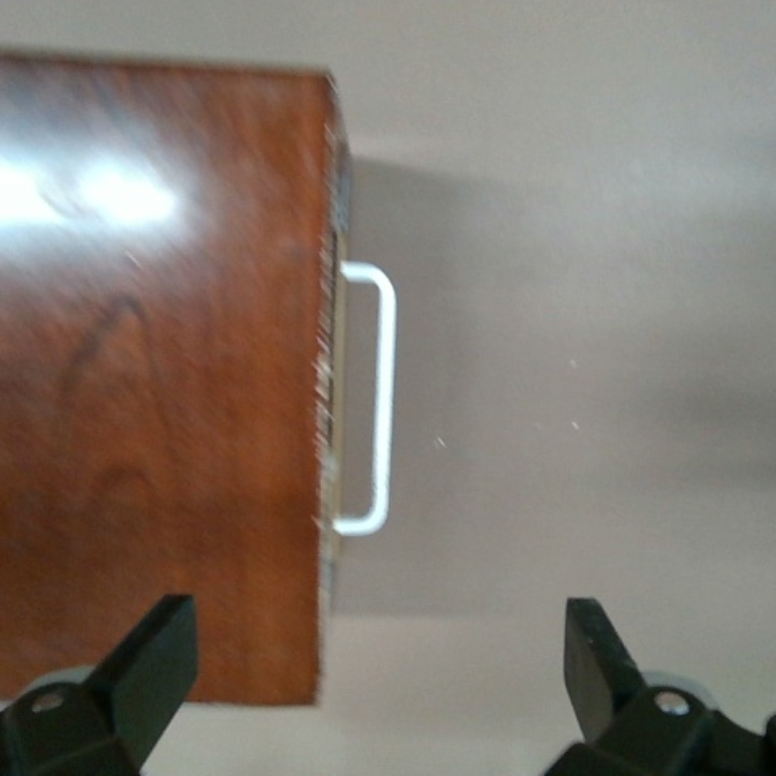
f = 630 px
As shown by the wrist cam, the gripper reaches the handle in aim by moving up.
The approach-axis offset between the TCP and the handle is 0.219 m.
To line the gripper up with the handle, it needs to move 0.026 m to the left.
